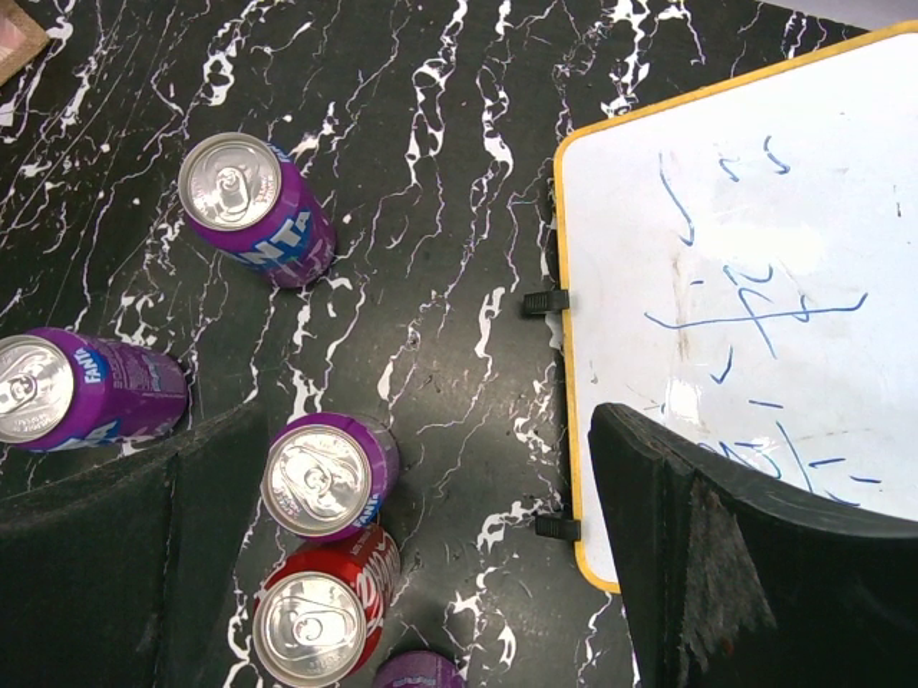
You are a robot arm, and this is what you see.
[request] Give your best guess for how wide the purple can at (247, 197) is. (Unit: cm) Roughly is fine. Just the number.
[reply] 6
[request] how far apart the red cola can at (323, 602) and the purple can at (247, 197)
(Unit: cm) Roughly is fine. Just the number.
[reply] 21
